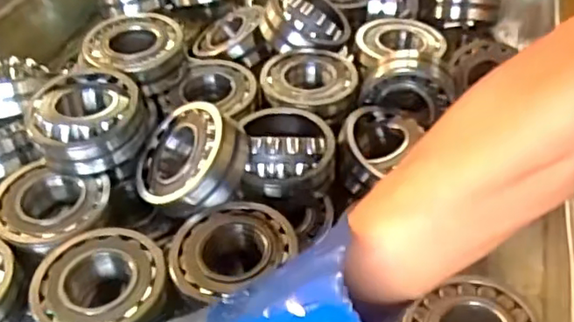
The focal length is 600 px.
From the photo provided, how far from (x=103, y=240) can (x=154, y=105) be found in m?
0.209

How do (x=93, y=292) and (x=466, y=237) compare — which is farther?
(x=93, y=292)

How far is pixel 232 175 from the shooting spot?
612 mm

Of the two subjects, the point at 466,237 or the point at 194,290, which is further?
the point at 194,290

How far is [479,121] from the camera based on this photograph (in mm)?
347

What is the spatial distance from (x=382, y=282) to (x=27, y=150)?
486 millimetres

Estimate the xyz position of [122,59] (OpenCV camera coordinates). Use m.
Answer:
(-0.195, -0.120, 0.706)

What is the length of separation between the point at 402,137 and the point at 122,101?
0.321m

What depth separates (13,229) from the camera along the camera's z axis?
0.572 meters

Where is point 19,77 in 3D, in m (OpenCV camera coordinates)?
(-0.330, -0.103, 0.737)

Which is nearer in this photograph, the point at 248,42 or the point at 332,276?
the point at 332,276

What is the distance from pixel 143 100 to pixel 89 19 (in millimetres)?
393

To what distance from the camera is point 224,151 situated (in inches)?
23.64

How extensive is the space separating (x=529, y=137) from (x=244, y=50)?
56.4cm

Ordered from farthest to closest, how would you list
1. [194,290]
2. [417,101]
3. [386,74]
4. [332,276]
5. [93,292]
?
[417,101] → [386,74] → [93,292] → [194,290] → [332,276]

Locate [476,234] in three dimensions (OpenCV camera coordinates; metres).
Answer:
(0.113, 0.044, 0.358)

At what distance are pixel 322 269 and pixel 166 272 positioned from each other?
24.6 cm

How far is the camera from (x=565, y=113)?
0.326 metres

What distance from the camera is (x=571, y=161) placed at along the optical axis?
0.339m

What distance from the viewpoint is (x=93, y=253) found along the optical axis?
0.540 metres

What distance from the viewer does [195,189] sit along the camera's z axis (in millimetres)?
583

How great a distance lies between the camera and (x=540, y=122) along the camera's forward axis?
0.330 m

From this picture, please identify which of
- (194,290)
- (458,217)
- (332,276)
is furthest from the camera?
(194,290)
